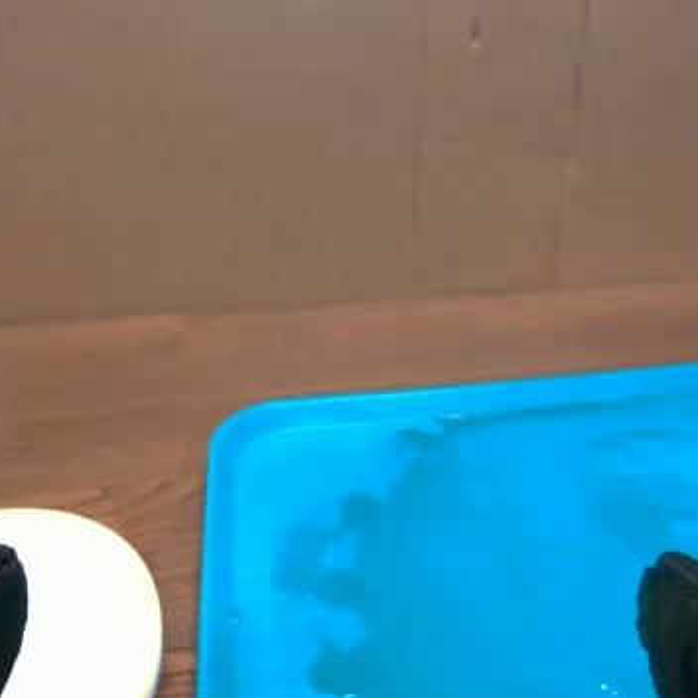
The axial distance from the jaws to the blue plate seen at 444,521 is 206 millimetres.
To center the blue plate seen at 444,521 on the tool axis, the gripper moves 60 millimetres to the right and 164 millimetres down.
